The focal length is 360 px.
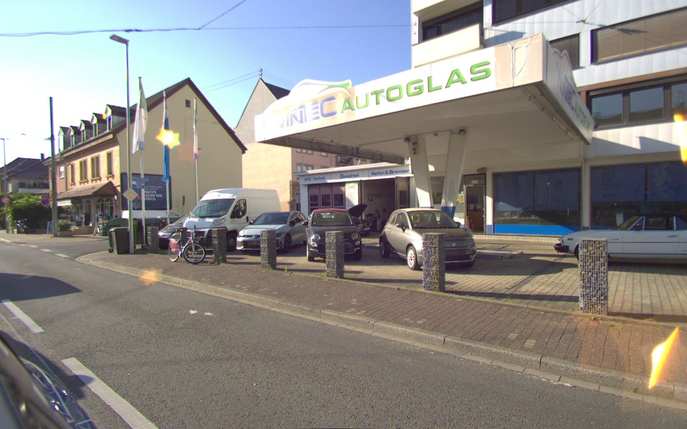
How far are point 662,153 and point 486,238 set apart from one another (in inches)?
265

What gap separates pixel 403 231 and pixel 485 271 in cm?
219

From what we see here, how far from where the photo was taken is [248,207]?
14712mm

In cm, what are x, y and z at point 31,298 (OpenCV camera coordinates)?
(-594, 160, 692)

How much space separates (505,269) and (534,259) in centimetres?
219

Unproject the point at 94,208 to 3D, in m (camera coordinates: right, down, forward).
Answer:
(-21.52, -0.39, 31.59)

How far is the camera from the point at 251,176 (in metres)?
45.9

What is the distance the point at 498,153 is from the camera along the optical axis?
51.0 feet

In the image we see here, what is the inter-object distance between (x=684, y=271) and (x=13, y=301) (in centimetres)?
1346

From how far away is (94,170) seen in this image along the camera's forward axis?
3119 centimetres

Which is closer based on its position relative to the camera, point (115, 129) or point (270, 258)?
point (270, 258)

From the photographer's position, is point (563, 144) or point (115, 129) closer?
point (563, 144)

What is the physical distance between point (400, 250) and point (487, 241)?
699 cm

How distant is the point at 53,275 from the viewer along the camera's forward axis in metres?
9.97

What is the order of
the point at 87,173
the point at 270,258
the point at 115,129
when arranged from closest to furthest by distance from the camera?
the point at 270,258
the point at 115,129
the point at 87,173

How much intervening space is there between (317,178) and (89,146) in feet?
68.2

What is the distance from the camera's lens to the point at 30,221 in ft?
112

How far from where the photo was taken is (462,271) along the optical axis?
27.4ft

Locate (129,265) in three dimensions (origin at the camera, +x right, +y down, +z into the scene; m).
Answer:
(-6.46, 1.58, 11.07)

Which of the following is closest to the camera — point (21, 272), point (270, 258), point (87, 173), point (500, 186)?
point (270, 258)

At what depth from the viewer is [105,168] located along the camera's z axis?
96.2 ft

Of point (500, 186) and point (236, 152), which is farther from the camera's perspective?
point (236, 152)

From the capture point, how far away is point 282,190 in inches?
1655
